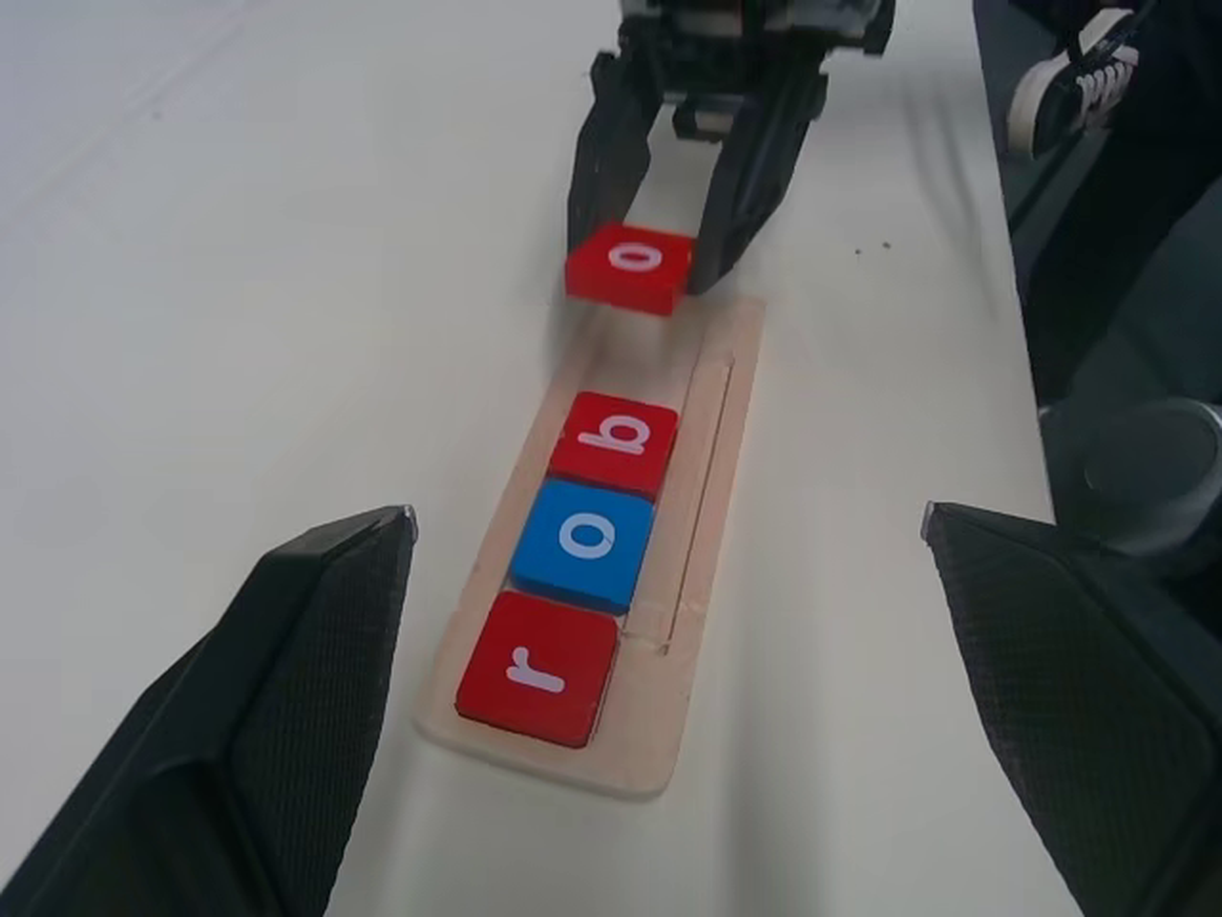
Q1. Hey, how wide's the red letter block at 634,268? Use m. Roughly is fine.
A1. 0.03 m

